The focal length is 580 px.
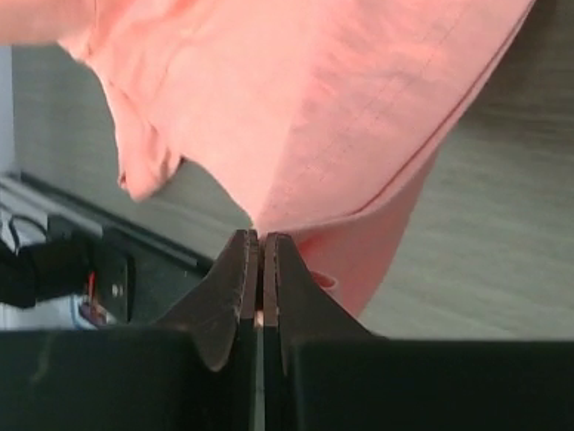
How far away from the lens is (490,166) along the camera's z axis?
10.66 inches

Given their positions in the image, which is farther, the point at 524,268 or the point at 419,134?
the point at 524,268

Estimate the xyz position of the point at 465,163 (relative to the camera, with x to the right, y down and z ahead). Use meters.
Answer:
(0.086, -0.025, 0.280)

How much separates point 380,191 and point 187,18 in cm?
29.6

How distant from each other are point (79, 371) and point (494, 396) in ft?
0.08

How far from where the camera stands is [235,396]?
53mm

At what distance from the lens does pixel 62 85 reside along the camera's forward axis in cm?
62.3

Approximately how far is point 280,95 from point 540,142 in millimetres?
167

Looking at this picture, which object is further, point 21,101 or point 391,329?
point 21,101

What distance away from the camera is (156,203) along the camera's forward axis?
50.8 centimetres

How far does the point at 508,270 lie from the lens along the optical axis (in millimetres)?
274

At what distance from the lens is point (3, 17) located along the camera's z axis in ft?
1.47

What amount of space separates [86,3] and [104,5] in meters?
0.01

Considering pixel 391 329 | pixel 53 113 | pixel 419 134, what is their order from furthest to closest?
pixel 53 113, pixel 391 329, pixel 419 134

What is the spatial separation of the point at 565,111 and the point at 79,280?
19.37 inches

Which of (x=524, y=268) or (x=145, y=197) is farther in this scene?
(x=145, y=197)

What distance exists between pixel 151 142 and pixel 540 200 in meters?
0.32

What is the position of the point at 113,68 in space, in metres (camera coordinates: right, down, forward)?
(-0.152, -0.128, 0.492)

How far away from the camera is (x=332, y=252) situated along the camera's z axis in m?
0.17

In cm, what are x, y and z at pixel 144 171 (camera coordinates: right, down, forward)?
(-12.1, -3.8, 48.7)

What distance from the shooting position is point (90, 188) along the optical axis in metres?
0.61

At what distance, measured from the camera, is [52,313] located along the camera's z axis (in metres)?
0.72

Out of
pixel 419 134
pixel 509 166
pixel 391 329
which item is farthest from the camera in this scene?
pixel 391 329
